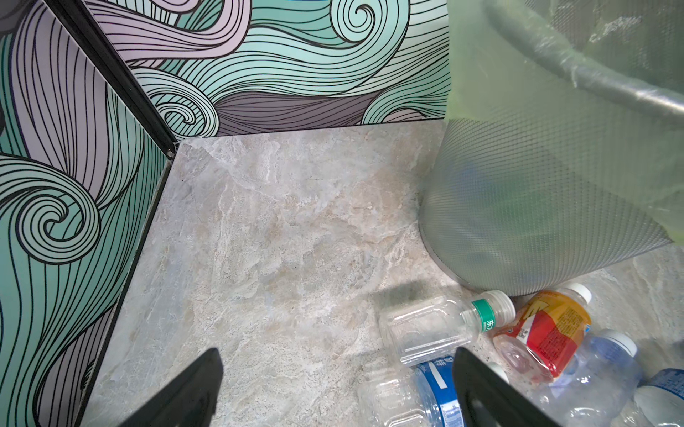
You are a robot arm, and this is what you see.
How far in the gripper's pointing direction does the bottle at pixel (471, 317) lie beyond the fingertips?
141 millimetres

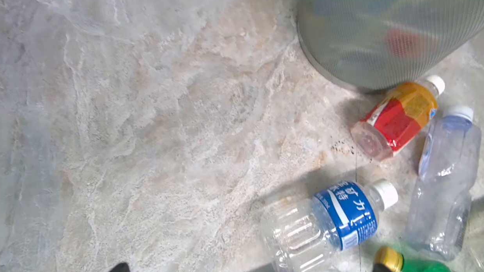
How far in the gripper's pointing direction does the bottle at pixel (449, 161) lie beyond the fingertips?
206 millimetres

